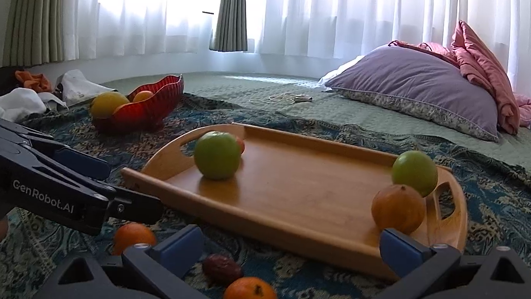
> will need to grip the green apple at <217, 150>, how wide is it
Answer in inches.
about 2.2 inches
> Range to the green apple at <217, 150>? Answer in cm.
about 30.9 centimetres
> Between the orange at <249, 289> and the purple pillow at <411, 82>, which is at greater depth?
the purple pillow
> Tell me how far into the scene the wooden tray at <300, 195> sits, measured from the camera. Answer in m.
about 0.312 metres
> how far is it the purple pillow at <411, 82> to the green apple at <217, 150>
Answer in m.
about 0.795 metres
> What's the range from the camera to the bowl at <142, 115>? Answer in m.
about 0.457 metres
